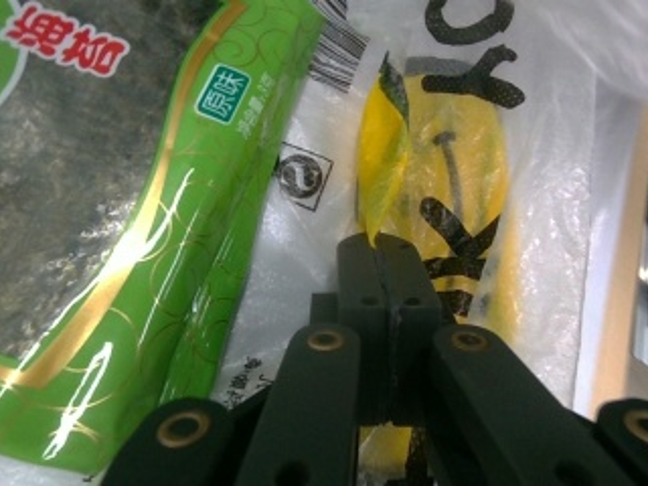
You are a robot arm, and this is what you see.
Query: Tell me the distance from the viewpoint to the green packet at column 82, row 203. (in millimeters) No need to be exact.
Result: 101
Query: Find the distance between pixel column 160, row 446 and the camera. (in millimeters) No need to be exact.
Result: 52
Query: Is it the case that pixel column 312, row 377 is closer to the camera than pixel column 248, row 61?
Result: Yes.
Query: Which is nearer in depth, pixel column 25, row 241 or the yellow packet at column 454, row 183?
Result: pixel column 25, row 241
